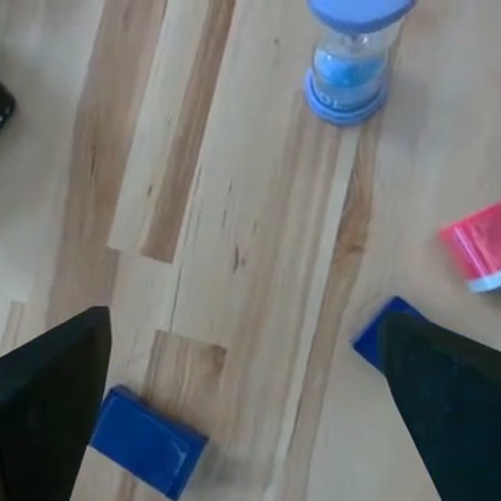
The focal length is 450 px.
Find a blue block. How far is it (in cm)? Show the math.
Location: (149, 444)
Endpoints: (128, 469), (161, 416)
Span in pixels = √((161 - 128)² + (469 - 416)²) = 62 px
Actual span ≈ 3.5 cm
Depth = focal length × actual span / span in pixels = 450 × 3.5 / 62 = 25.4 cm
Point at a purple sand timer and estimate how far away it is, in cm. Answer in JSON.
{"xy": [347, 77], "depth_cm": 21.9}
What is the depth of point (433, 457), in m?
0.083
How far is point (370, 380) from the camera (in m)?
0.238
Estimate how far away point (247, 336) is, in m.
0.256
